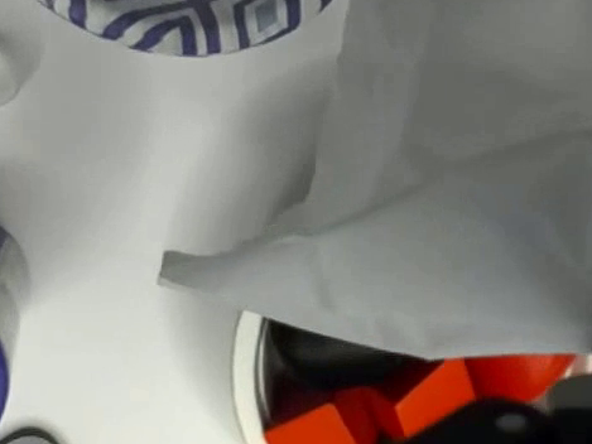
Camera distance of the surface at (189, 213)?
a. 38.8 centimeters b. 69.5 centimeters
a
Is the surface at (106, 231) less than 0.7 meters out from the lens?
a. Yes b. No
a
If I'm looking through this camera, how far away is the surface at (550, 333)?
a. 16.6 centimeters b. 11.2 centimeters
a
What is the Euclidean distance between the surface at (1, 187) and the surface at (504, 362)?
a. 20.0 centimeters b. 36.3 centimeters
a
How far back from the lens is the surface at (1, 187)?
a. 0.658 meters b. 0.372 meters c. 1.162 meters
b
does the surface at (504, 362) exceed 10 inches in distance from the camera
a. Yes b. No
a
